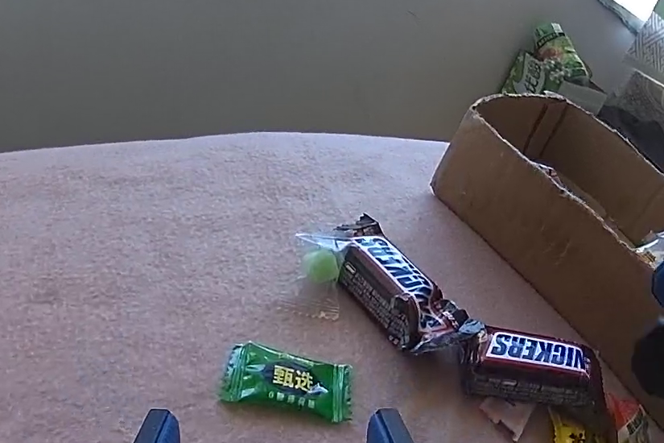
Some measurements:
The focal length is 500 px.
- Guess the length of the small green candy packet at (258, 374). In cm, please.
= 4.7
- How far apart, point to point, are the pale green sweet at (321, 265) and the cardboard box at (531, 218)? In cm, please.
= 12.1
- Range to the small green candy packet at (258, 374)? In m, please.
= 0.173
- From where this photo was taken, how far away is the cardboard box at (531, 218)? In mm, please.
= 232
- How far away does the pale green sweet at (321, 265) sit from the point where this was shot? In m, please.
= 0.204
